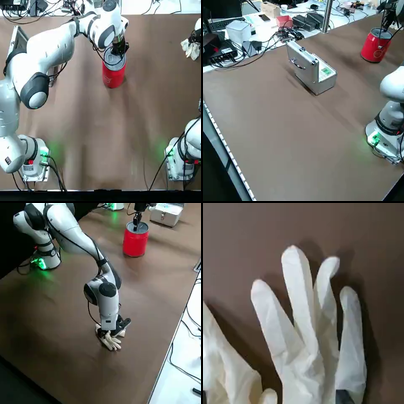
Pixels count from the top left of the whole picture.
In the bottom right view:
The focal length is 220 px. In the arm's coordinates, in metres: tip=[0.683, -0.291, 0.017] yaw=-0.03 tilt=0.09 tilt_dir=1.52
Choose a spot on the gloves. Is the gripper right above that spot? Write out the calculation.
Gloves: at (290, 371)
Going straight down, the gripper lands at: (273, 392)
Offset right in the picture ≈ 0.012 m
Offset up in the picture ≈ 0.017 m
Picture right, in the arm's axes = (cos(yaw), sin(yaw)) = (cos(-0.03), sin(-0.03)) = (1.000, -0.030)
Picture up, in the arm's axes = (-sin(yaw), cos(yaw)) = (0.030, 1.000)
Move = offset right × picture right + offset up × picture up = 0.012 × (1.000, -0.030) + 0.017 × (0.030, 1.000) = (0.013, 0.017) m
Target = tip + move = (0.683, -0.291) + (0.013, 0.017) = (0.696, -0.274) m
Length of the move = √(0.013² + 0.017²) = 0.021 m
Lined up (within 0.02 m)? 0.021 ≥ 0.02, so no
